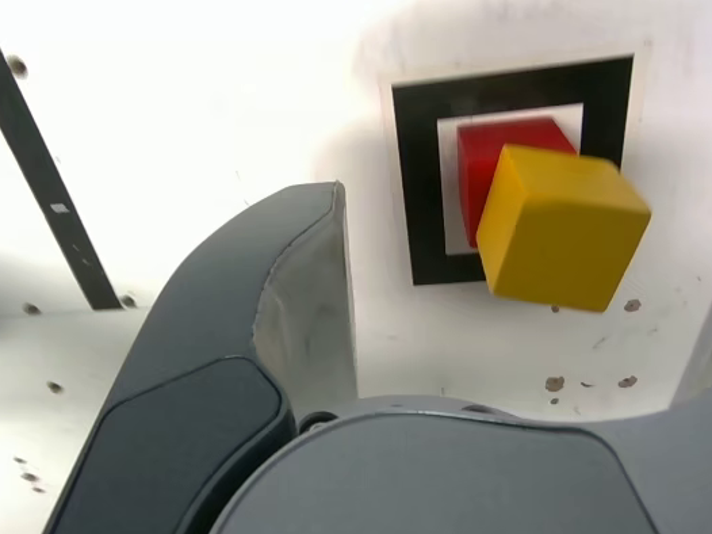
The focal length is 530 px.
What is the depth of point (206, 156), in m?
0.25
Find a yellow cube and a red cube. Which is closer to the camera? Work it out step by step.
Yellow cube: pixel (563, 222), depth ≈ 16.3 cm
Red cube: pixel (482, 141), depth ≈ 21.6 cm
Compare the depths: 16.3 < 21.6
Answer: yellow cube
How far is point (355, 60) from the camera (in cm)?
22.3
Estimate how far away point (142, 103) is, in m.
0.24
